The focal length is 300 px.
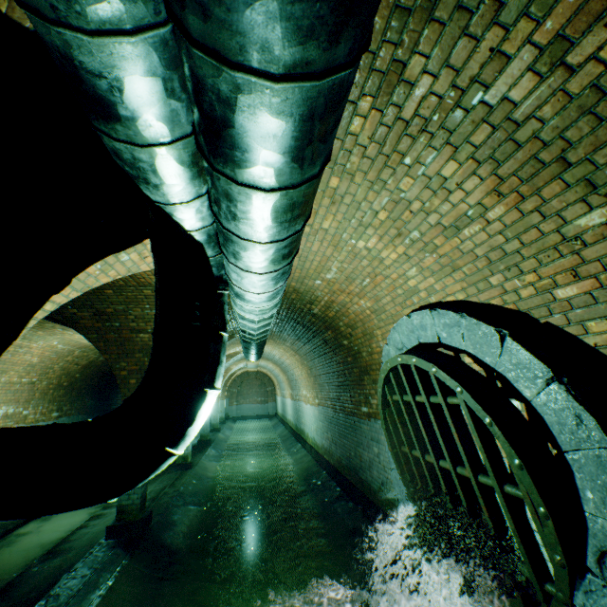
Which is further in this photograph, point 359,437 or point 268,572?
point 359,437

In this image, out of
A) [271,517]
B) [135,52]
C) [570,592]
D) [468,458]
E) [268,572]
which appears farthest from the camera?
[271,517]

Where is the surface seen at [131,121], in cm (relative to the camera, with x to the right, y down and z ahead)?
(-77, -82, 137)

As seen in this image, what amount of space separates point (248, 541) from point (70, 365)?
9157mm

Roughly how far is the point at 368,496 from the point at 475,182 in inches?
258

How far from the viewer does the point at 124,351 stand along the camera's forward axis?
6.22 m

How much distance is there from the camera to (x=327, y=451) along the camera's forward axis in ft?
32.3

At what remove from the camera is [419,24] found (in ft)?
5.06

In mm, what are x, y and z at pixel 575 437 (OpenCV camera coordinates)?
(1808, 893, 2020)

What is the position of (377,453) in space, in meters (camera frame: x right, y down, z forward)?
(1.45, 2.93, 5.92)

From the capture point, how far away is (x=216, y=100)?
97 centimetres

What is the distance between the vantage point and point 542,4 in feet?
4.35

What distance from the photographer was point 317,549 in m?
5.60

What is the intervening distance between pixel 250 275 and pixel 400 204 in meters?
1.48

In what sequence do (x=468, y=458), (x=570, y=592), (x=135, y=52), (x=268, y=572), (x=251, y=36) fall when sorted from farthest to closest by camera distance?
(x=268, y=572) > (x=468, y=458) > (x=570, y=592) > (x=135, y=52) > (x=251, y=36)

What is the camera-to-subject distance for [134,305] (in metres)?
5.69

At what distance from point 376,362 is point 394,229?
317cm

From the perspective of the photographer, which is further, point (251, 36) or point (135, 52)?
point (135, 52)

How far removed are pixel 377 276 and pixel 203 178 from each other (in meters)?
2.58

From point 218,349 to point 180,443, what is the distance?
772 millimetres

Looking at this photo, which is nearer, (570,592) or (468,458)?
(570,592)

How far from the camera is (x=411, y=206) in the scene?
2.67 m

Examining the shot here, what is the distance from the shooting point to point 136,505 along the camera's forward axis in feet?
19.4
